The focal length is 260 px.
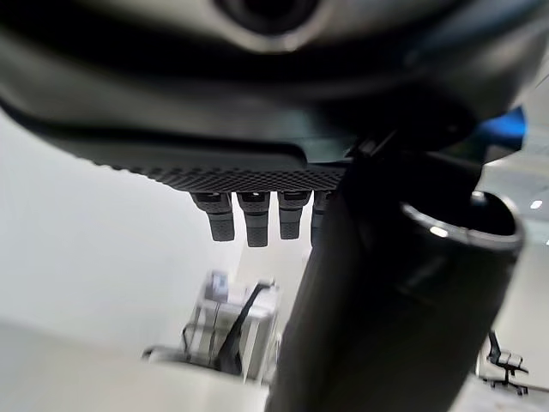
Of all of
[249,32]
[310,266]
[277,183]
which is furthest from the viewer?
[277,183]

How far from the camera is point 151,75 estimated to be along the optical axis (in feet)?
0.144

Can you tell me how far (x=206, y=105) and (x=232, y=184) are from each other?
42mm

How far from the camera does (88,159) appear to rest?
0.206 feet

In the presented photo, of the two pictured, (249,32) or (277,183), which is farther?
(277,183)

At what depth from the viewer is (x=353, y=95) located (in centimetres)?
4.7

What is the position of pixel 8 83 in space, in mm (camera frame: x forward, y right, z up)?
(44, -49, 23)

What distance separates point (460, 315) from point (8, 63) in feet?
0.295

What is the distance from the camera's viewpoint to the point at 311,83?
0.150 ft

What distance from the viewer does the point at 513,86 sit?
48 mm

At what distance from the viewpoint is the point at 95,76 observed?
0.044 meters

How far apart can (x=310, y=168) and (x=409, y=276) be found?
0.037m

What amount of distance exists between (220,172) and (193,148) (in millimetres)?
15

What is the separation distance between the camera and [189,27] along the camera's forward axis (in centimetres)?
3.9

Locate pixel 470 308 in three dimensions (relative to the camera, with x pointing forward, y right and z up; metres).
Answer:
(0.048, 0.034, -0.017)

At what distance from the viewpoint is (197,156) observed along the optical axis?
63mm

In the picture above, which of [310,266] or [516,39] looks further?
[310,266]

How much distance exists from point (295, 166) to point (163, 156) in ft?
0.107

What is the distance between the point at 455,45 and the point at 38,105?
0.074 meters

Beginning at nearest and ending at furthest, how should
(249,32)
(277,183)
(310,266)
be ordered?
(249,32) < (310,266) < (277,183)

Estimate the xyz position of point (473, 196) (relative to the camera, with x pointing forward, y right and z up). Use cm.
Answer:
(5.1, 3.7, 0.4)

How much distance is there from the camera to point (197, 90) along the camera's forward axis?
0.046m
